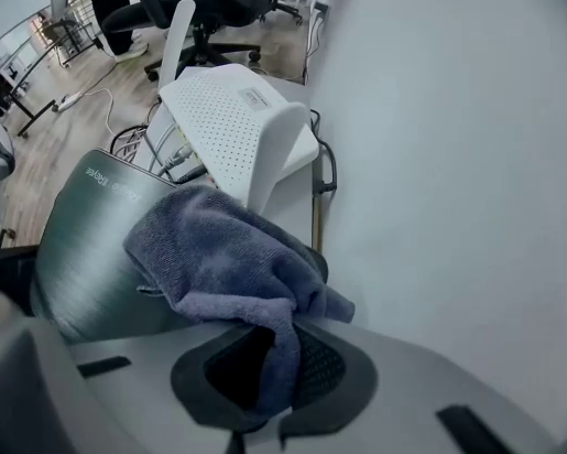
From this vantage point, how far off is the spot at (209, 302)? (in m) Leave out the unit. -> 0.091
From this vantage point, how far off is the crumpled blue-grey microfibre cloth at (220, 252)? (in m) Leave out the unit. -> 0.106
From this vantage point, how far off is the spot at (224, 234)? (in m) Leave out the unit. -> 0.108
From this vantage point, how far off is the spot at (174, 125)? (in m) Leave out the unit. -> 0.161
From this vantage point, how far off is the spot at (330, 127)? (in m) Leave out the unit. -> 0.281
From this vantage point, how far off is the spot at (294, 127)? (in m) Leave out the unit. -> 0.052
